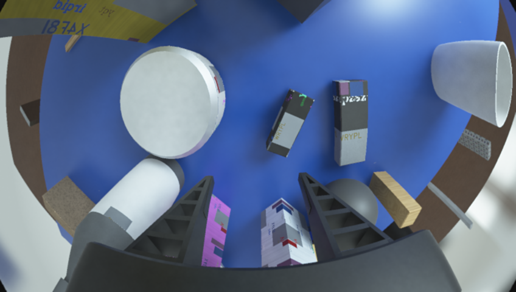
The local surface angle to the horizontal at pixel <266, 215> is 90°.
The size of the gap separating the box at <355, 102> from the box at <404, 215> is 3 cm.
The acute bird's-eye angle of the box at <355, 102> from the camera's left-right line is 81°.
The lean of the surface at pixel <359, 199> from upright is 27°.
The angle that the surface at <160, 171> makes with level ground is 90°.
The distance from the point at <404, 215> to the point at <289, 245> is 11 cm.
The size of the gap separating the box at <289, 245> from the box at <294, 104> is 6 cm.
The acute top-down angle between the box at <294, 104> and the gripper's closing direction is 67°.
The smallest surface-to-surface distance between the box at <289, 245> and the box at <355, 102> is 7 cm.
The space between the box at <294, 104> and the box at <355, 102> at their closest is 2 cm.
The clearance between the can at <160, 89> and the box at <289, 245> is 10 cm.
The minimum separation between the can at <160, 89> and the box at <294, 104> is 4 cm.
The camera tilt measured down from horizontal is 67°.
